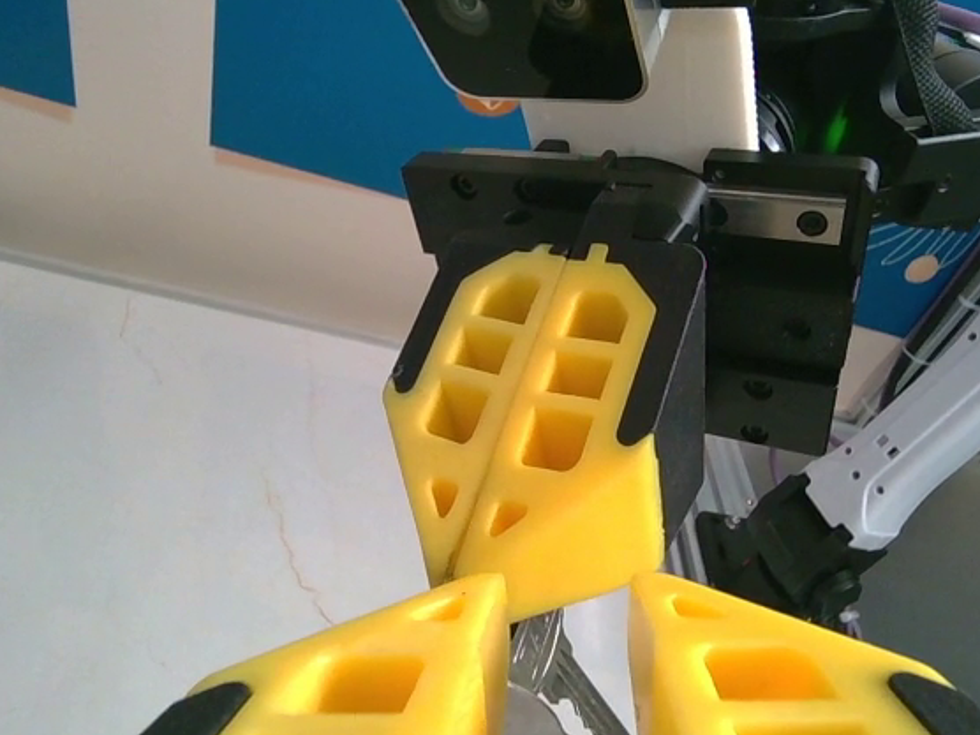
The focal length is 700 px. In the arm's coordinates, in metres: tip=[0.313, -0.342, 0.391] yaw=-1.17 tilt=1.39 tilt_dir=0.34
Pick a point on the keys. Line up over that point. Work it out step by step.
Keys: pixel (554, 679)
Going straight down, the gripper lands: below the picture
Error right in the picture ≈ 0.010 m
Error up in the picture ≈ 0.012 m
Picture right, in the arm's axes = (cos(yaw), sin(yaw)) = (cos(-1.17), sin(-1.17)) = (0.390, -0.921)
Picture up, in the arm's axes = (-sin(yaw), cos(yaw)) = (0.921, 0.390)
Move = error right × picture right + error up × picture up = 0.010 × (0.390, -0.921) + 0.012 × (0.921, 0.390) = (0.015, -0.005) m
Goal = tip + move = (0.313, -0.342) + (0.015, -0.005) = (0.328, -0.347) m
Distance to move = √(0.015² + (-0.005)²) = 0.016 m
Lined up before the move (within 0.02 m)? 0.016 < 0.02, so yes
